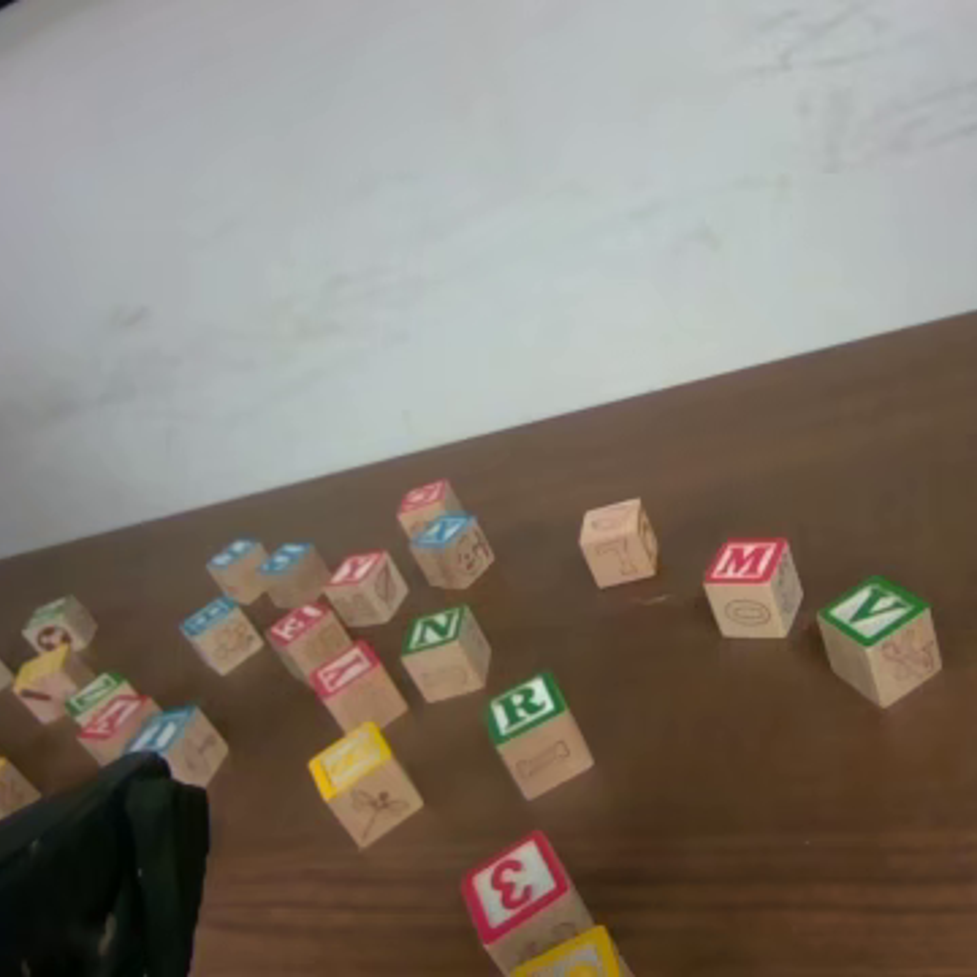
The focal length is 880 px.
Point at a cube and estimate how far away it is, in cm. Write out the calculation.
Location: (747, 582)
Opposite edges: (754, 541), (754, 636)
Apparent size = 636 - 541 = 95 px
True size ~ 4.0 cm
Depth = focal length * true size / apparent size = 880 * 4.0 / 95 = 37.1 cm
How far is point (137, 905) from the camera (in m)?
0.082
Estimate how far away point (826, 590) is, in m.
0.390
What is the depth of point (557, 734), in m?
0.339
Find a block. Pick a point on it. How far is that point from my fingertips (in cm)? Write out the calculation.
Where the fingertips would meet: at (609, 810), depth ~ 9.5 cm
Block: at (880, 641), depth ~ 30.8 cm
Forward = object depth - fingertip depth = 30.8 - 9.5 = 21.3 cm
Right of the fingertips ~ 9.4 cm
Down from the fingertips ~ 2.0 cm
Straight-line distance = sqrt(forward**2 + right**2 + down**2) = sqrt(21.3**2 + 9.4**2 + 2.0**2) = 23.4 cm
